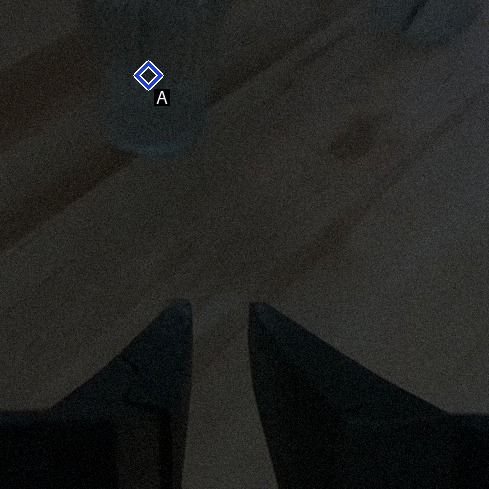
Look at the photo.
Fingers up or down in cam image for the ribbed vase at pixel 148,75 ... up
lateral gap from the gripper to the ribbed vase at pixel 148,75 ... left 25 mm
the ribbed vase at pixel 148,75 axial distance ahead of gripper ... 87 mm
